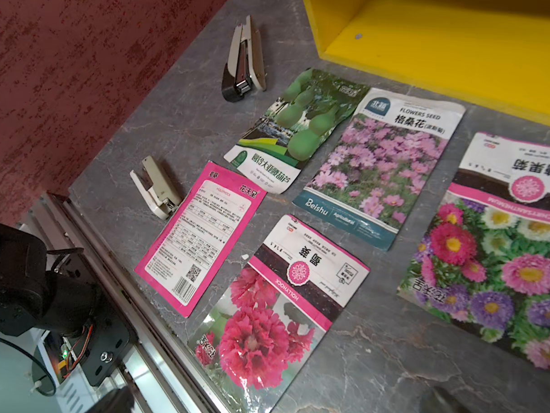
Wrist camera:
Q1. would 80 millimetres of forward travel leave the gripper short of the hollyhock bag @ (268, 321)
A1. Yes

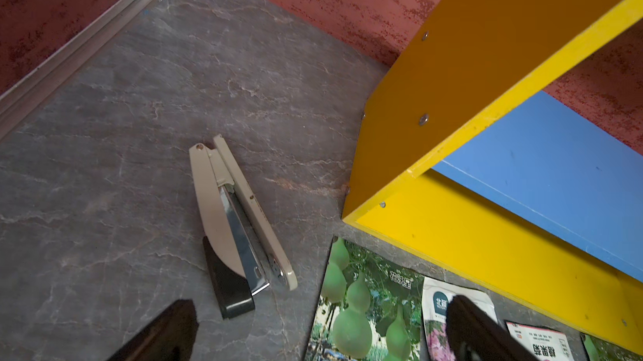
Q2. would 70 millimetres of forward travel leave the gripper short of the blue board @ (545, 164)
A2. Yes

